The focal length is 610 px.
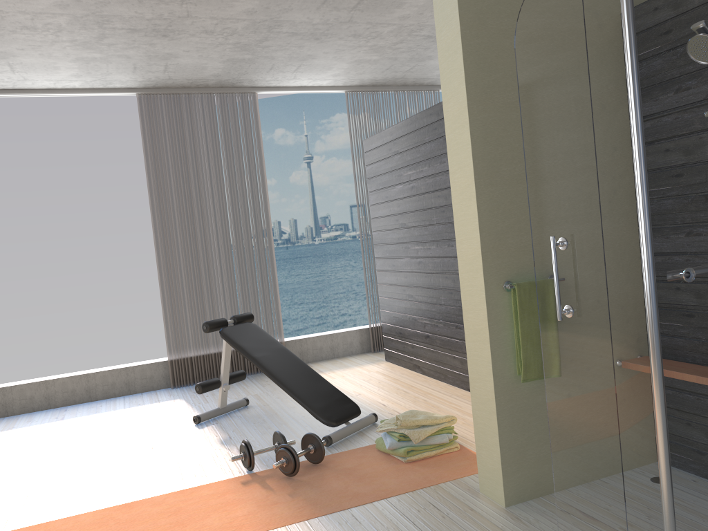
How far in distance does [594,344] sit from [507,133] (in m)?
1.03

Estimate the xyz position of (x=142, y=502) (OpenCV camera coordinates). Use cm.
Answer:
(-108, 121, 312)

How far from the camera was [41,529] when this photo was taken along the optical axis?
2915 mm

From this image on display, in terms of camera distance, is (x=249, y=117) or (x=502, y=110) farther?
(x=249, y=117)

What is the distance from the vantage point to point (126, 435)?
4.36m

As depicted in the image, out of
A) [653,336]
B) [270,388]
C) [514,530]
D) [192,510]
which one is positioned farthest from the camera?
[270,388]

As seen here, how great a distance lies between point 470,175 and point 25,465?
3.34 meters

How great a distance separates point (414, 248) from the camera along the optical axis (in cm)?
512

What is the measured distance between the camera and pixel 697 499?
1902 mm

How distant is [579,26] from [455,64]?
715 millimetres

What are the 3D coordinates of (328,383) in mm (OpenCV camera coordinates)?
(-170, 794, 4132)

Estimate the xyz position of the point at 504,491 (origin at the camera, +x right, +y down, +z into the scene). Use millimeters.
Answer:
(650, 976, 2652)

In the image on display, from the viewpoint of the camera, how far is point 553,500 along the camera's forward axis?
8.77 ft

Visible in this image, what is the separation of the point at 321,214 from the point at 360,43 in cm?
3084

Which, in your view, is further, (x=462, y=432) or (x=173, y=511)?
(x=462, y=432)

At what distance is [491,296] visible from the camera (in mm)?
2622

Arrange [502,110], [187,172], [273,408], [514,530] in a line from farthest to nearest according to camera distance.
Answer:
[187,172] > [273,408] > [502,110] > [514,530]

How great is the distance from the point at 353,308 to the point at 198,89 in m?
30.3

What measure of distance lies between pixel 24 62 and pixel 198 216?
1.90 meters

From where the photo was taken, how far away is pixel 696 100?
1.89 metres

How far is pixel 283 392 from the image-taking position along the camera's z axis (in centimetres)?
513

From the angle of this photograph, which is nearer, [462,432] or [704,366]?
[704,366]

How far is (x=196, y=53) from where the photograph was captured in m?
4.73
